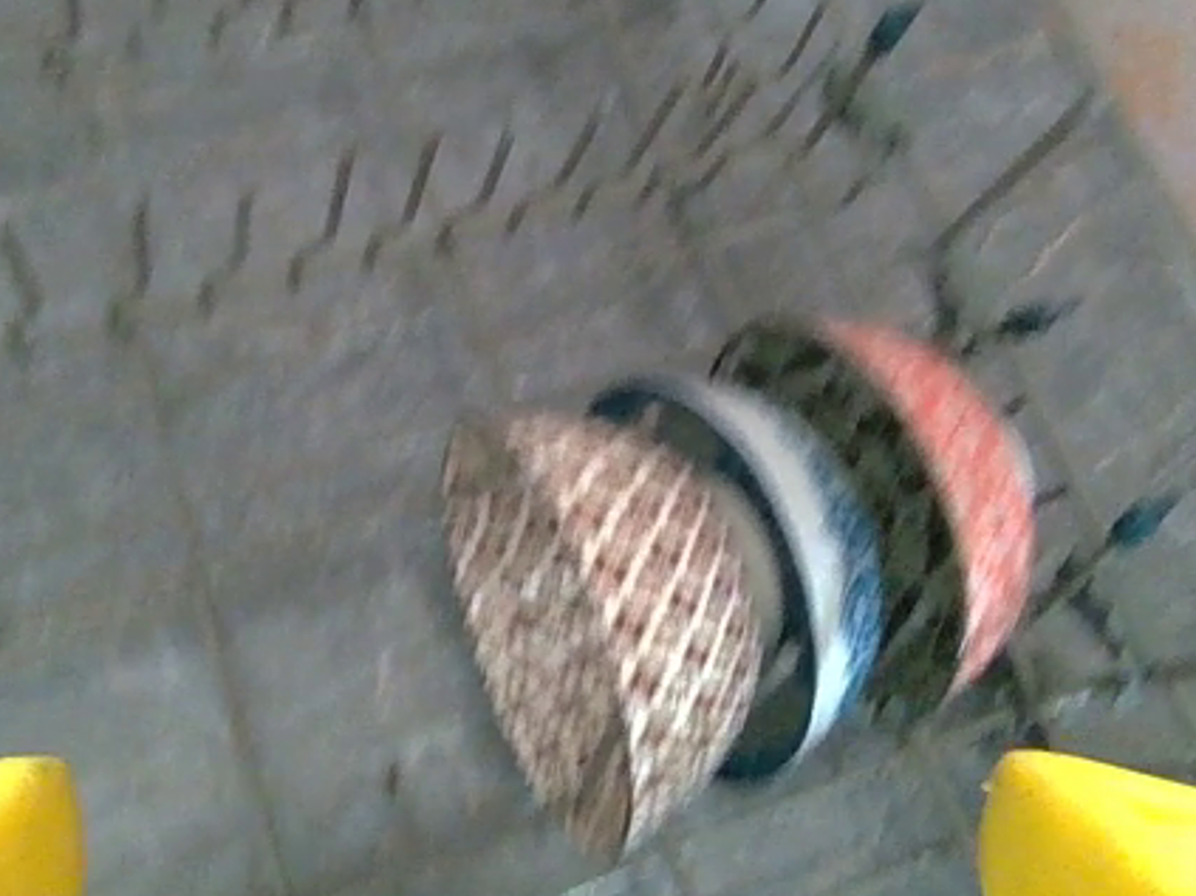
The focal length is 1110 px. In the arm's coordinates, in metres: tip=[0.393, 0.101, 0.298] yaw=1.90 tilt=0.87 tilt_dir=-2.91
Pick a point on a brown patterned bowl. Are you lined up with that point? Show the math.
Brown patterned bowl: pixel (595, 558)
Spot straight below the gripper: (427, 852)
Error right in the picture ≈ 0.030 m
Error up in the picture ≈ 0.057 m
Picture right, in the arm's axes = (cos(yaw), sin(yaw)) = (cos(1.90), sin(1.90)) = (-0.323, 0.946)
Picture up, in the arm's axes = (-sin(yaw), cos(yaw)) = (-0.946, -0.323)
Move = error right × picture right + error up × picture up = 0.030 × (-0.323, 0.946) + 0.057 × (-0.946, -0.323) = (-0.064, 0.010) m
New position = tip + move = (0.393, 0.101) + (-0.064, 0.010) = (0.329, 0.111) m
Distance to move = √((-0.064)² + 0.010²) = 0.065 m
Lined up (within 0.02 m)? 0.065 ≥ 0.02, so no
